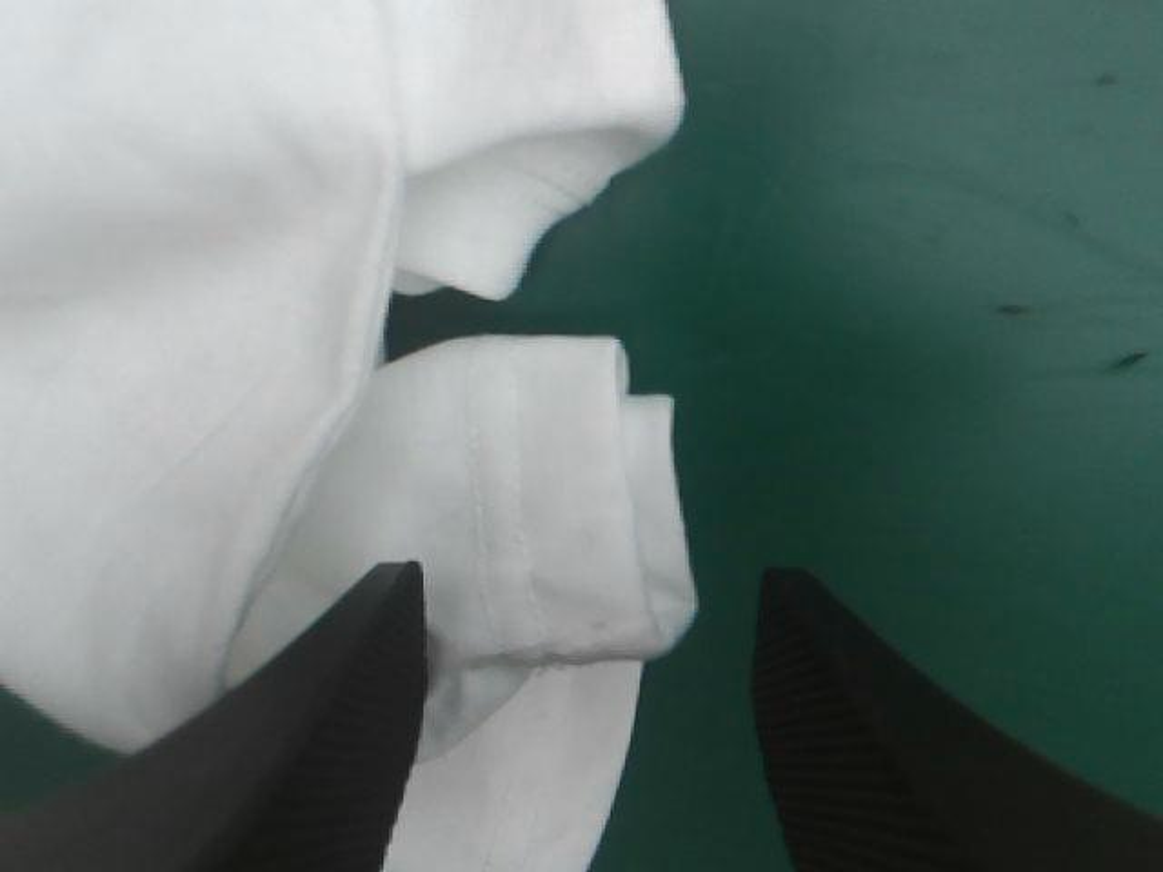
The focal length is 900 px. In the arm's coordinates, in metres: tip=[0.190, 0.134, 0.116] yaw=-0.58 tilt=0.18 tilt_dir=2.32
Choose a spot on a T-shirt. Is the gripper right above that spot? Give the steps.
T-shirt: pixel (546, 527)
Spot straight below the gripper: (600, 590)
Offset right in the picture ≈ -0.008 m
Offset up in the picture ≈ 0.009 m
Picture right, in the arm's axes = (cos(yaw), sin(yaw)) = (cos(-0.58), sin(-0.58)) = (0.836, -0.548)
Picture up, in the arm's axes = (-sin(yaw), cos(yaw)) = (0.548, 0.836)
Move = offset right × picture right + offset up × picture up = -0.008 × (0.836, -0.548) + 0.009 × (0.548, 0.836) = (-0.002, 0.012) m
Goal = tip + move = (0.190, 0.134) + (-0.002, 0.012) = (0.188, 0.146) m
Length of the move = √((-0.002)² + 0.012²) = 0.012 m
Lined up (within 0.02 m)? 0.012 < 0.02, so yes
